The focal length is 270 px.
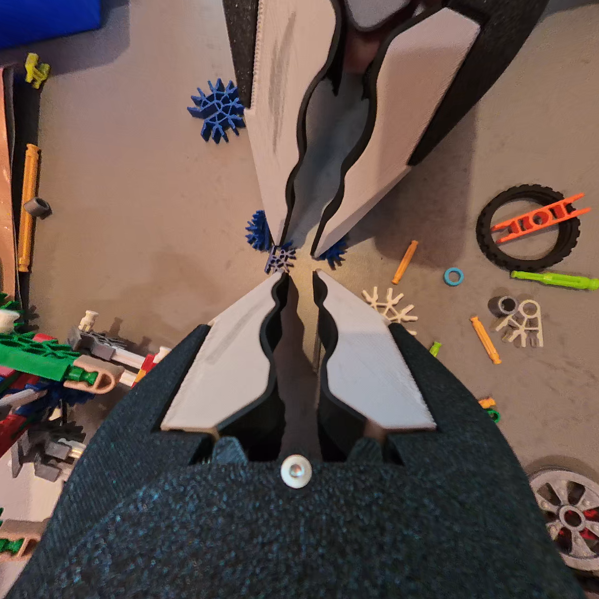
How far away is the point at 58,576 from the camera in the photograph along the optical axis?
0.04 meters

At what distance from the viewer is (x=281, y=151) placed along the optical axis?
10.9 cm

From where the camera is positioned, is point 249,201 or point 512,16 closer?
point 512,16

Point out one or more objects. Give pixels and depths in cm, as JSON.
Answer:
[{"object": "grey table", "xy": [139, 197], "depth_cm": 17.3}, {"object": "small dark blue connector", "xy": [280, 259], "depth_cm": 15.6}]

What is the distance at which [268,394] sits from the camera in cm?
7.0

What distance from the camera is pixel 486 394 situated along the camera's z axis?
136 mm

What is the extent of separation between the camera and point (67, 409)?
166 mm

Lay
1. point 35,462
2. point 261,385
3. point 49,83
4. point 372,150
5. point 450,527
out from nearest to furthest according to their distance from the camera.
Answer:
point 450,527 < point 261,385 < point 372,150 < point 35,462 < point 49,83

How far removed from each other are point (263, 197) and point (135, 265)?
0.332 ft

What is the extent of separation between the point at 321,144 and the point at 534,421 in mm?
188

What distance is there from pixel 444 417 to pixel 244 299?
0.259ft

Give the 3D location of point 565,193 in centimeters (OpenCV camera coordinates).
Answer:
(14.0, -5.5, 13.9)

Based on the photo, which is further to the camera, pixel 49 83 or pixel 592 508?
pixel 49 83

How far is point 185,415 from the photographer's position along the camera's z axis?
2.58 inches

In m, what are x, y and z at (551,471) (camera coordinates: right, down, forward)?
(0.119, 0.081, 0.124)

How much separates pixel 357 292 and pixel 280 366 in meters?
0.06

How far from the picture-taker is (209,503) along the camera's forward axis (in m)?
0.05

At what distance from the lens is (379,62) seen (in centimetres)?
8.8
